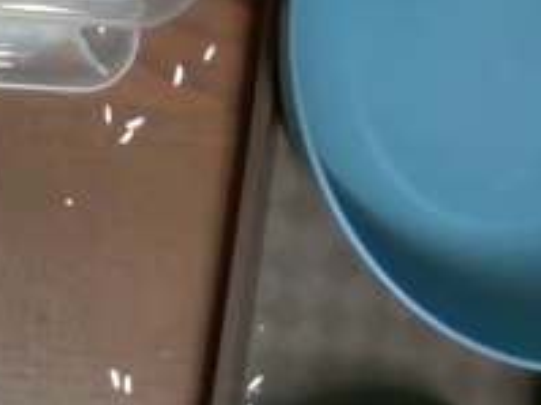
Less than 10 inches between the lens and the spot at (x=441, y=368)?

Nope

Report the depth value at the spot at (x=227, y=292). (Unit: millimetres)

Approximately 300 millimetres.

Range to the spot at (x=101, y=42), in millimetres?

281 millimetres, roughly.

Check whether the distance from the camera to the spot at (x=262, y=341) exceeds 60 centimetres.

Nope

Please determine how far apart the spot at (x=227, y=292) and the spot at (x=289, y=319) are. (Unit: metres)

Roughly 0.024 metres.

